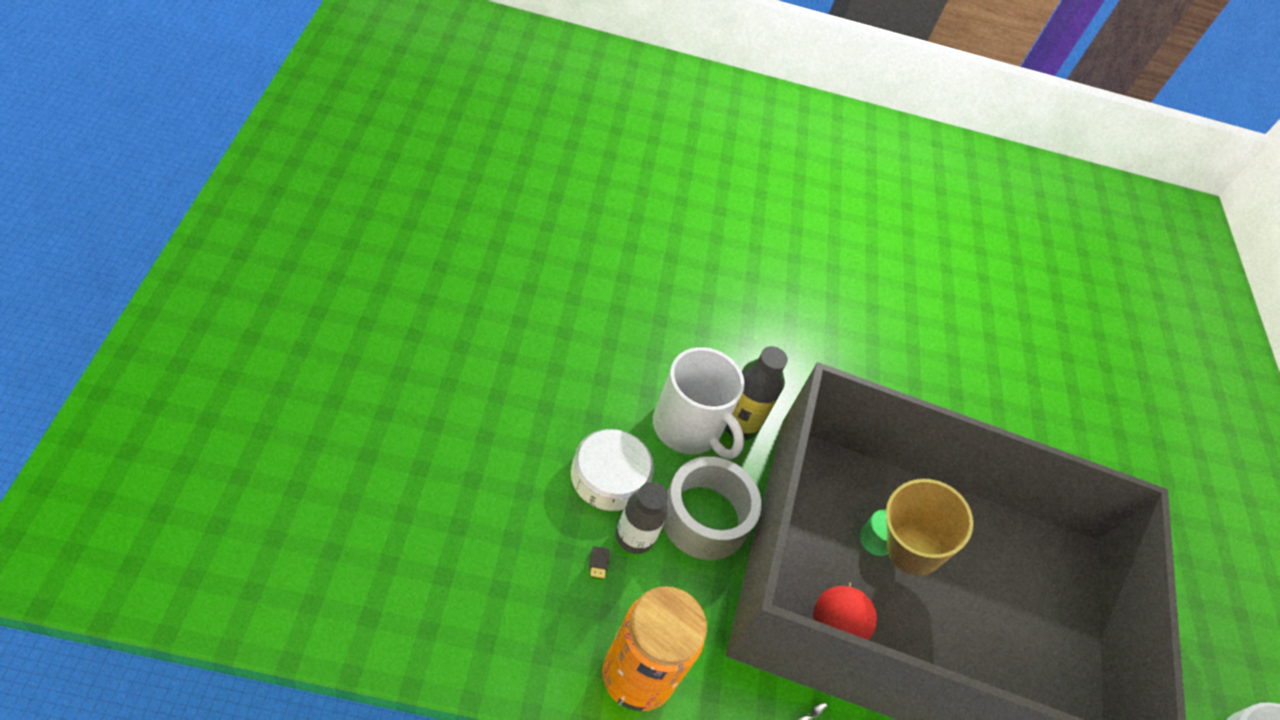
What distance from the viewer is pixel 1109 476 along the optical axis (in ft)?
3.377

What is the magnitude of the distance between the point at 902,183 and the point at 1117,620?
0.697m

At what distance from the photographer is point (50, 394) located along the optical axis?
1.764 metres

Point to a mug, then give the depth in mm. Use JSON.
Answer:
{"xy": [705, 388], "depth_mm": 1102}

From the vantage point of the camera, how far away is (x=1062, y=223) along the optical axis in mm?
1463

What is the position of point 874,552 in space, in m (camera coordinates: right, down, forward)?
(0.255, 0.209, 1.040)

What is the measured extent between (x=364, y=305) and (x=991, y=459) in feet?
2.398

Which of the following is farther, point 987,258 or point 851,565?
point 987,258

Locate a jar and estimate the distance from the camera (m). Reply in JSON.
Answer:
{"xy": [654, 648], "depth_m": 0.793}

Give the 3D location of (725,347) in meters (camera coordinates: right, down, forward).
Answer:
(0.105, -0.015, 1.180)

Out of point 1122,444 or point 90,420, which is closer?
point 90,420

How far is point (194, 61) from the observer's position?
2360mm

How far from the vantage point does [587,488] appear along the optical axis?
0.991 meters

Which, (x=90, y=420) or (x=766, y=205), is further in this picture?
(x=766, y=205)

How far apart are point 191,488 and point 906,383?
82.4 centimetres

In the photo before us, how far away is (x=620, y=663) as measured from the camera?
84.1cm

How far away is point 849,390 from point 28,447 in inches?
57.80

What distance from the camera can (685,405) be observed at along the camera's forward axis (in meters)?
1.012

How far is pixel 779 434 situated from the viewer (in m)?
1.113
